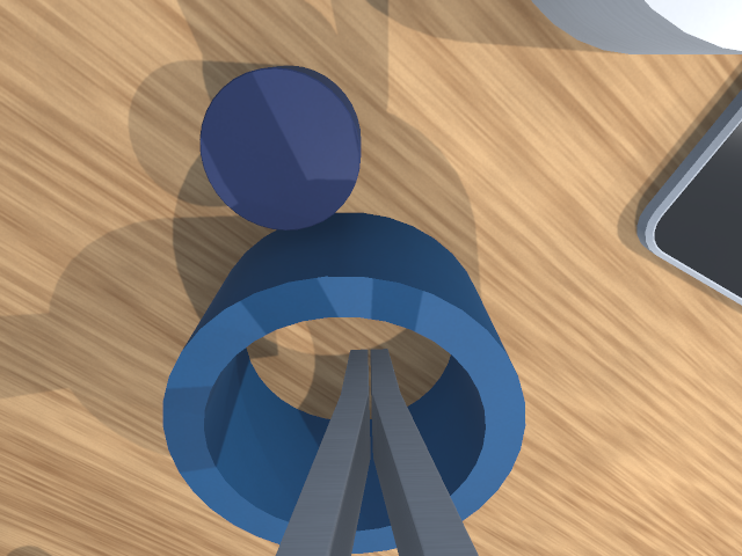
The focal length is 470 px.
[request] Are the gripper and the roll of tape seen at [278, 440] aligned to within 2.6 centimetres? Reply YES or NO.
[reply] NO.
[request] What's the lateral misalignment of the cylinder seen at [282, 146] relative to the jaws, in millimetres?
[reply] Left: 21 millimetres.
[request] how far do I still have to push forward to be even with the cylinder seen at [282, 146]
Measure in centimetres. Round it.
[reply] 1 centimetre.
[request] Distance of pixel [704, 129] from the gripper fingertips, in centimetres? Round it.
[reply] 12 centimetres.
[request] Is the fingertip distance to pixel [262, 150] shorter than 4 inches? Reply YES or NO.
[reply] YES.
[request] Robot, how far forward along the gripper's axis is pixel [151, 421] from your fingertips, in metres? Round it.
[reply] 0.04 metres.
